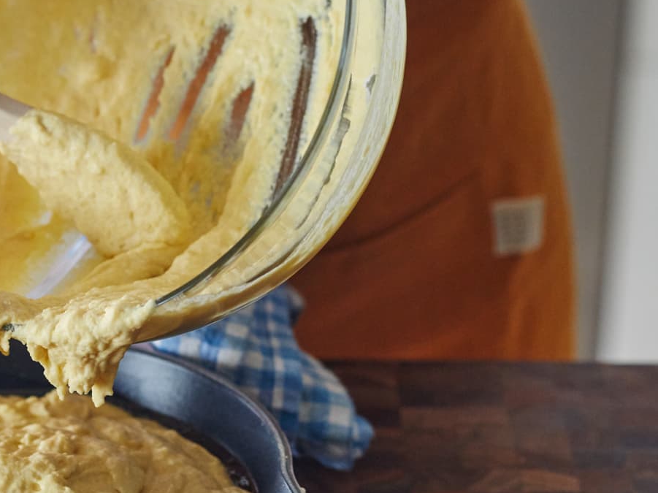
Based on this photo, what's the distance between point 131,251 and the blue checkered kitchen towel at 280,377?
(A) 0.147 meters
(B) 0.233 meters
(A)
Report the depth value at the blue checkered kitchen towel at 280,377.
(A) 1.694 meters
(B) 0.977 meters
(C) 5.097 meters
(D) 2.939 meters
(B)
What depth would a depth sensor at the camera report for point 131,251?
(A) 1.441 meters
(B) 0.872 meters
(B)
